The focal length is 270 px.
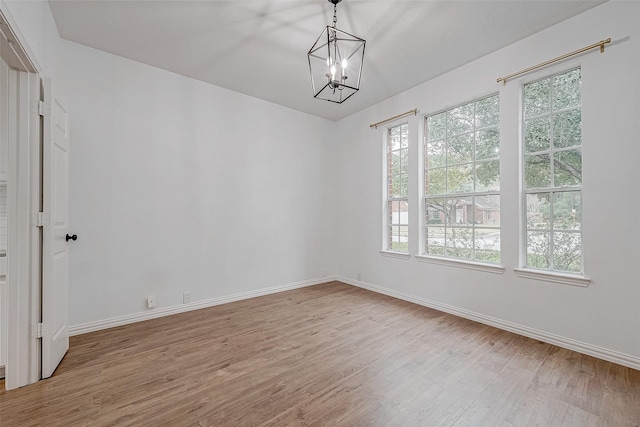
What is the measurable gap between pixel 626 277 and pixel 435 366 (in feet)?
5.64

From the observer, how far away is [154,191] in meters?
3.28

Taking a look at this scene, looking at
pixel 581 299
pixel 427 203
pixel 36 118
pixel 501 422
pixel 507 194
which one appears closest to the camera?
pixel 501 422

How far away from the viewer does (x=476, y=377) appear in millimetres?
2057

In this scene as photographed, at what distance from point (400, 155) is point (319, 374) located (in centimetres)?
325

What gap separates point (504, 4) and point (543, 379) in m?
3.06

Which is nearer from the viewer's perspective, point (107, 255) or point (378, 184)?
point (107, 255)

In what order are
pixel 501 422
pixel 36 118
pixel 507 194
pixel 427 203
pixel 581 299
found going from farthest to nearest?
pixel 427 203 → pixel 507 194 → pixel 581 299 → pixel 36 118 → pixel 501 422

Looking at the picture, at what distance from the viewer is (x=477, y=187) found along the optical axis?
331 centimetres

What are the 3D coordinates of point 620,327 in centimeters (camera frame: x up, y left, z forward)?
(-93, -246, 224)

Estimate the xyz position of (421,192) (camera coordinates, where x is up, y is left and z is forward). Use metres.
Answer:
(0.29, -1.42, 3.82)

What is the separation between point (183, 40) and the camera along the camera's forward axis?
283 centimetres

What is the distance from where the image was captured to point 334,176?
516 cm

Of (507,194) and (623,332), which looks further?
(507,194)

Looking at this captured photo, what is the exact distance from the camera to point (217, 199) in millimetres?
3766

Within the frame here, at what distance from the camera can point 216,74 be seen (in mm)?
3494

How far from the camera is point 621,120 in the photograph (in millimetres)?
2264

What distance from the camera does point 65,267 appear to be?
239 centimetres

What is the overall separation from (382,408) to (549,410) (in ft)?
3.43

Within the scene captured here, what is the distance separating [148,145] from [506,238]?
13.8ft

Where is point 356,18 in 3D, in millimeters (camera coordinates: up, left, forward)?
(1799, -337, 2520)

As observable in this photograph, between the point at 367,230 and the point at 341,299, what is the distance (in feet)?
4.06

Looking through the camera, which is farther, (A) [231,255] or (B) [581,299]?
(A) [231,255]
